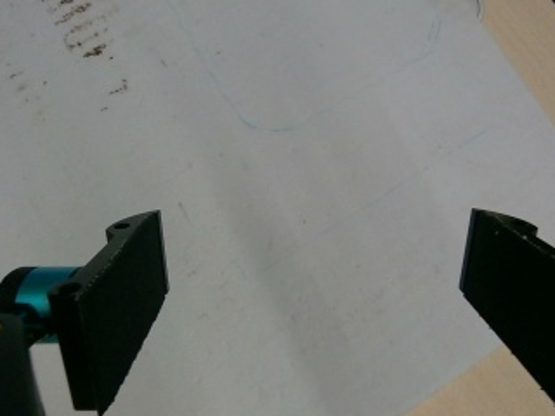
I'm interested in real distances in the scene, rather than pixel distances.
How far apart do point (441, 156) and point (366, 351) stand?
14.3 cm

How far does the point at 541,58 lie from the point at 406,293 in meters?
0.233

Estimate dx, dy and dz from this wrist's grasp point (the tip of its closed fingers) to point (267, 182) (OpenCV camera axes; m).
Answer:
(-0.014, -0.023, 0.140)

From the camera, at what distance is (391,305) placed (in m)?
0.246

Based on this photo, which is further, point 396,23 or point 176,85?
point 396,23

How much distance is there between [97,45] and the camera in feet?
0.854

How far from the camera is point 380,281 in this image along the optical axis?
0.814 ft

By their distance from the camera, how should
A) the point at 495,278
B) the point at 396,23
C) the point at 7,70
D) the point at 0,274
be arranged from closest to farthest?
the point at 495,278
the point at 0,274
the point at 7,70
the point at 396,23

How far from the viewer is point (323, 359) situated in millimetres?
236

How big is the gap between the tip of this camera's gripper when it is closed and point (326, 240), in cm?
14.0

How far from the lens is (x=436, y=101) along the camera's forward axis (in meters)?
0.275

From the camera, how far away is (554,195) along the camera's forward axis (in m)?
0.269

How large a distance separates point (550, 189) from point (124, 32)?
12.75 inches

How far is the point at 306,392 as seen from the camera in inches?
9.13

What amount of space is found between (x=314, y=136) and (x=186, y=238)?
0.111 m

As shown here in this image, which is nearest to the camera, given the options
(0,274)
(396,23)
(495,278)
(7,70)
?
(495,278)

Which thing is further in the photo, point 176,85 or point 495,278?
point 176,85

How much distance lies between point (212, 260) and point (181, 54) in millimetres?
146

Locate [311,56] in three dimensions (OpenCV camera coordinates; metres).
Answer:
(0.024, -0.110, 0.272)

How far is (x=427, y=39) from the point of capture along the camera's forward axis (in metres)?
0.283

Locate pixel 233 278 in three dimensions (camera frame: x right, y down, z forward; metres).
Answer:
(-0.028, 0.045, 0.240)

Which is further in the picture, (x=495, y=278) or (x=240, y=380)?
(x=240, y=380)

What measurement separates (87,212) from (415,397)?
23.9 cm

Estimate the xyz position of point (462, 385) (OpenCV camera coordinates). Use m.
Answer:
(0.120, 0.115, 0.244)

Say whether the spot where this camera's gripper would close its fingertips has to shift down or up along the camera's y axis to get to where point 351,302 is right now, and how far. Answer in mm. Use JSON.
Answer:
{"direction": "down", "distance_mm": 55}

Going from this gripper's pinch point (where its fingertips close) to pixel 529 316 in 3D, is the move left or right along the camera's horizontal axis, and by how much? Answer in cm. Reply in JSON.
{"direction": "right", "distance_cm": 4.5}

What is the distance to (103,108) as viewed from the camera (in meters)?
0.252
